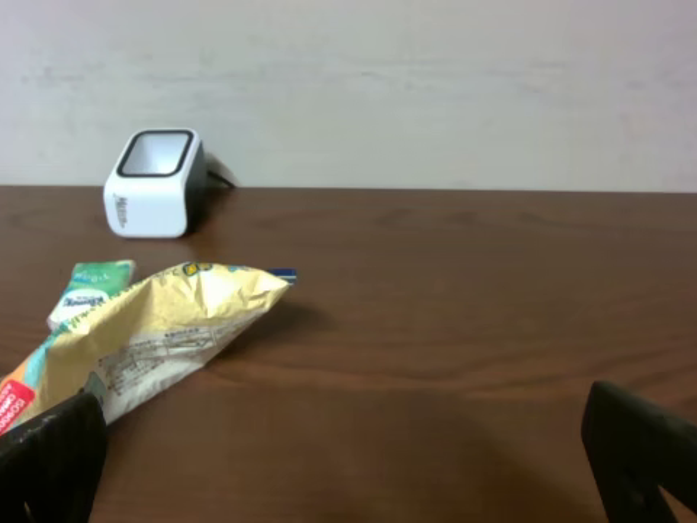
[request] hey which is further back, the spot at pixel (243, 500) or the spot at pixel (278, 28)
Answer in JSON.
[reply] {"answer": "spot at pixel (278, 28)"}
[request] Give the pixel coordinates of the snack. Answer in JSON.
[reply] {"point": [122, 356]}
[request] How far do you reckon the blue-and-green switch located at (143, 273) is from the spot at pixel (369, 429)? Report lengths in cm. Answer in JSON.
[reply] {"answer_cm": null}
